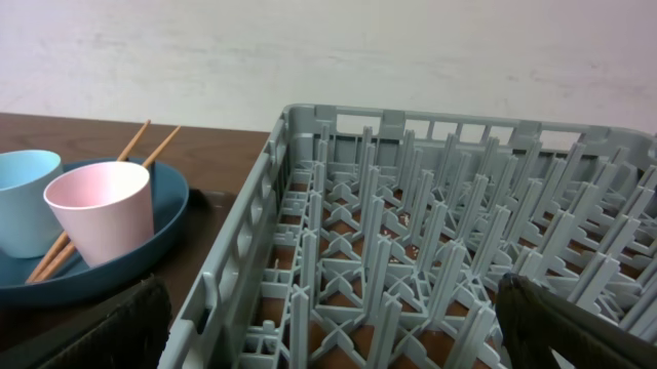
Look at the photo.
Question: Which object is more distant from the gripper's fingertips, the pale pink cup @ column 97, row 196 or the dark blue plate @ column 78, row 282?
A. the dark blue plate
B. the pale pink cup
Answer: B. the pale pink cup

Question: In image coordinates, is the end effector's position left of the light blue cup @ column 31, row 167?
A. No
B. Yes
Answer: A. No

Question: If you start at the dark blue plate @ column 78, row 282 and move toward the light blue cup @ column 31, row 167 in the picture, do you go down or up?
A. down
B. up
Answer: B. up

